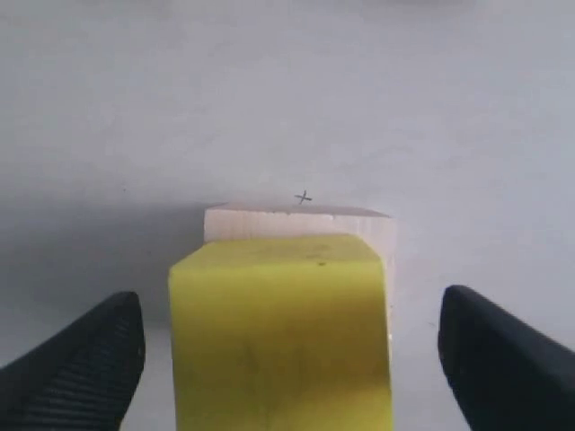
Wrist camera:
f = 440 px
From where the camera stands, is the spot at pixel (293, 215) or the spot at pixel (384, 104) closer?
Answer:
the spot at pixel (293, 215)
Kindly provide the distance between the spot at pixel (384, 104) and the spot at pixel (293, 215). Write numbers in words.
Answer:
eleven centimetres
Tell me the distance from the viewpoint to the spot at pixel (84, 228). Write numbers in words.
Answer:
twenty-six centimetres
